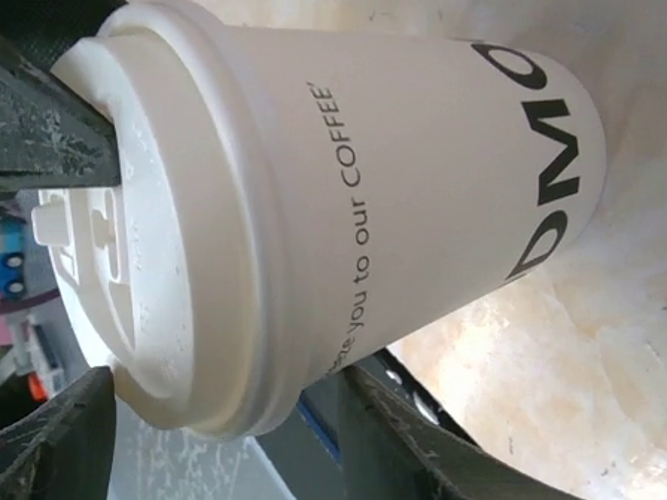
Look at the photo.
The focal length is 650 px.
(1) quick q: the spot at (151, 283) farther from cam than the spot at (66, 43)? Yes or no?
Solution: No
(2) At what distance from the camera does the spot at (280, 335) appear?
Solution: About 10.1 cm
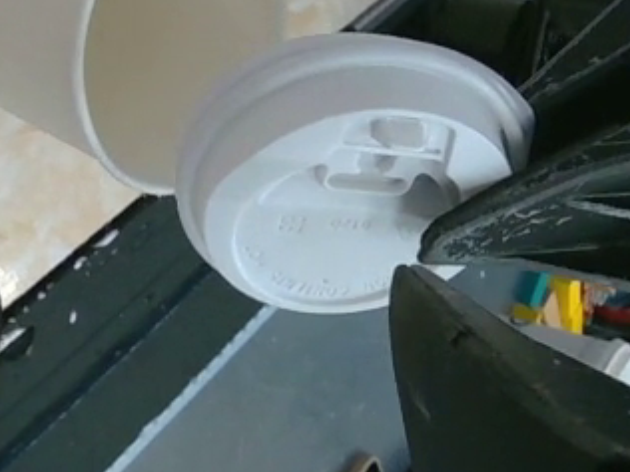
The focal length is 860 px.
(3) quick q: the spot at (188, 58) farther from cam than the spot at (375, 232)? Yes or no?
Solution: Yes
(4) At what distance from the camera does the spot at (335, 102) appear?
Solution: About 19.2 cm
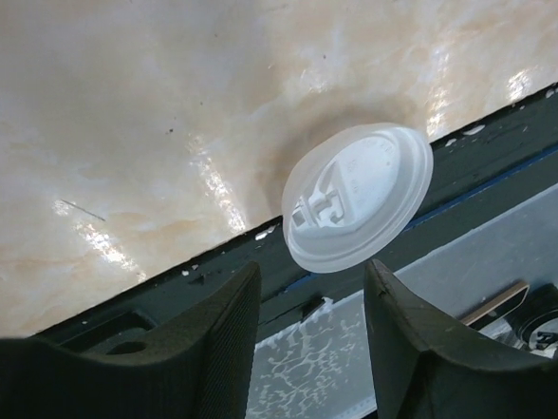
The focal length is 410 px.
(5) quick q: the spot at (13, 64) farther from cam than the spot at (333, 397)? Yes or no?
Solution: No
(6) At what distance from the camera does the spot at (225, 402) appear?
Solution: About 8.4 cm
